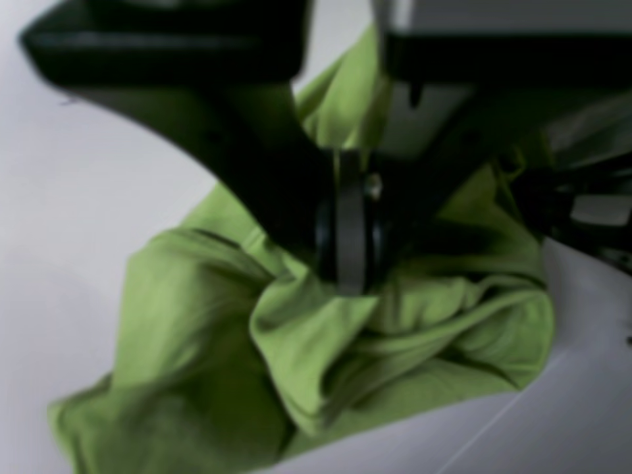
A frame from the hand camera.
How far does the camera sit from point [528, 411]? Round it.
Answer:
The depth is 0.33 metres.
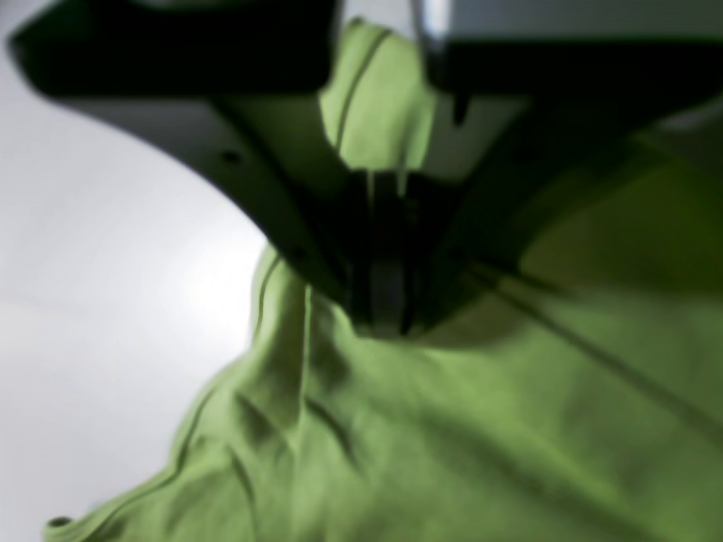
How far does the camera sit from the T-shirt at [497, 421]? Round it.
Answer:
The depth is 0.10 metres.
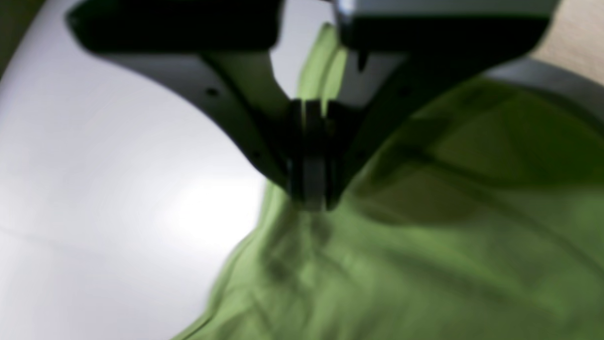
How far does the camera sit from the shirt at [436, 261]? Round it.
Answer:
The depth is 0.11 metres.
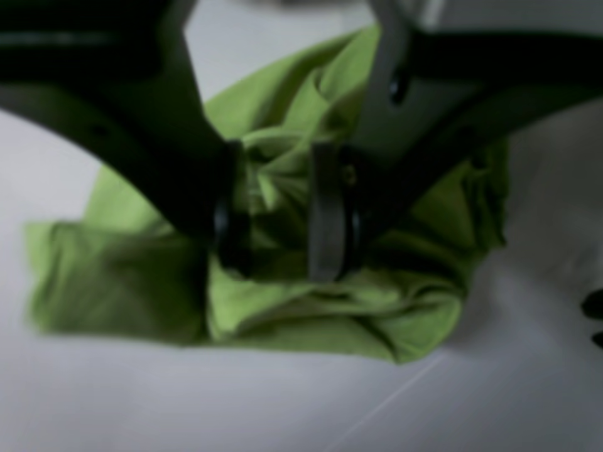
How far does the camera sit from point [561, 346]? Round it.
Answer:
The depth is 0.33 metres.
